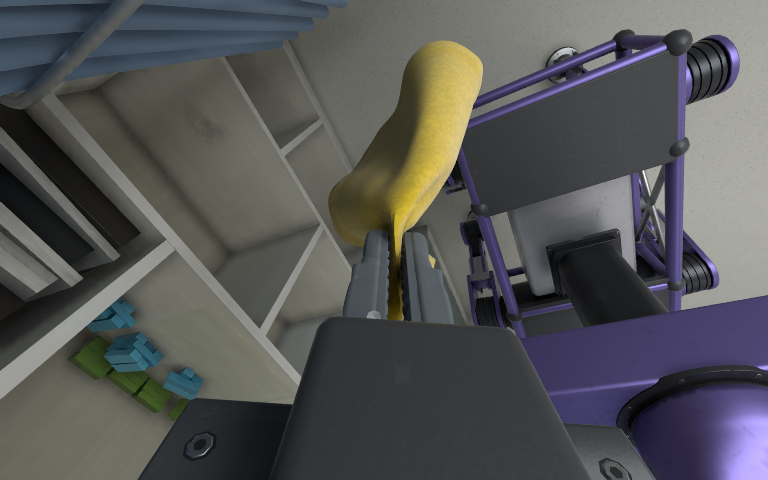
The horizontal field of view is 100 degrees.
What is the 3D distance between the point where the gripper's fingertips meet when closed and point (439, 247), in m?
1.20

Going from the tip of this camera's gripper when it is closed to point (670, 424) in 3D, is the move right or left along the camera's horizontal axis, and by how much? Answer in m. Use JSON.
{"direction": "right", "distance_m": 0.252}

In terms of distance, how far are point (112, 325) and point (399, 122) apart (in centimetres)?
55.1

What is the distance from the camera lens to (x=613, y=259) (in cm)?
53.2

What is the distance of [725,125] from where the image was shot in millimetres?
978

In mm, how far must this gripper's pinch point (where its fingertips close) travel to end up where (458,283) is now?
1324

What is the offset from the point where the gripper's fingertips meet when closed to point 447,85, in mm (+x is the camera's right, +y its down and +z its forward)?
(37, -106, 46)

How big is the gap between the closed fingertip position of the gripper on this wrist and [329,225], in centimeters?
112.5

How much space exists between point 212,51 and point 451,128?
46.7 centimetres

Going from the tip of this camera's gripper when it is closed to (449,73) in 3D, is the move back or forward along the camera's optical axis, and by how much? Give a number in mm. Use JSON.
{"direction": "forward", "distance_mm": 55}

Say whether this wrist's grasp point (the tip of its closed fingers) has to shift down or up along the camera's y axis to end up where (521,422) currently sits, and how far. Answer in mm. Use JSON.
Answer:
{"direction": "down", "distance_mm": 17}

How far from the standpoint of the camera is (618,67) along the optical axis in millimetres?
447

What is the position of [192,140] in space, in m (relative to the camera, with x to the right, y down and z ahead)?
(-0.458, -0.238, 0.770)

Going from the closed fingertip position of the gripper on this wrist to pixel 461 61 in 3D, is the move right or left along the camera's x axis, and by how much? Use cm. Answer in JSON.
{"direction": "right", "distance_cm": 5.2}

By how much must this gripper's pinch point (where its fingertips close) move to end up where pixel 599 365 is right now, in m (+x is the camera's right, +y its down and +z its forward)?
(0.221, 0.129, 0.171)

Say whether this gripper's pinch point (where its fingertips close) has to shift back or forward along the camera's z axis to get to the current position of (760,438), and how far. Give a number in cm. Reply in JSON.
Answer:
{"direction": "forward", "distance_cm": 8.5}

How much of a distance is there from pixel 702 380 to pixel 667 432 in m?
0.06

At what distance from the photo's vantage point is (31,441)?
0.49m

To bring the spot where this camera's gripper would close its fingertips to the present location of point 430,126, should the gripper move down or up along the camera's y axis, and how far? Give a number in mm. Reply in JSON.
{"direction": "up", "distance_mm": 69}

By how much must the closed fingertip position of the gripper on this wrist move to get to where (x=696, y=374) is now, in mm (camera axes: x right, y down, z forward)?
(277, 119, 123)
